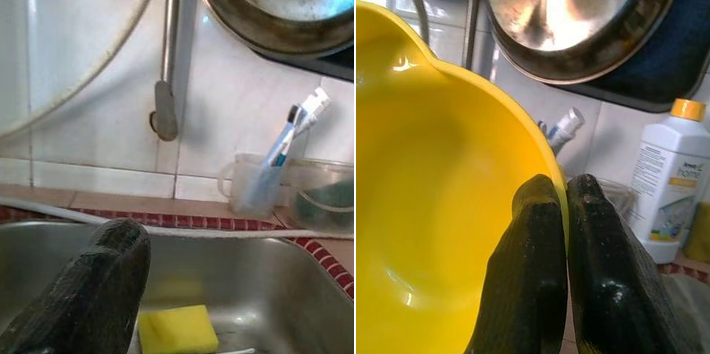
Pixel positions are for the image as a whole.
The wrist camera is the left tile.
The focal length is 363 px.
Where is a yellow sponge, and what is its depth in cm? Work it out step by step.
Pixel: (177, 331)
Endpoints: (139, 337), (214, 326)
Apparent size = sqrt((214 - 139)^2 + (337 - 326)^2) = 76 px
Real size ≈ 9.5 cm
Distance from the camera = focal length * real size / apparent size = 363 * 9.5 / 76 = 45.4 cm
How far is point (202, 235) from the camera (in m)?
0.450
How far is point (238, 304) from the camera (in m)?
0.506
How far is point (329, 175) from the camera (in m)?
0.447
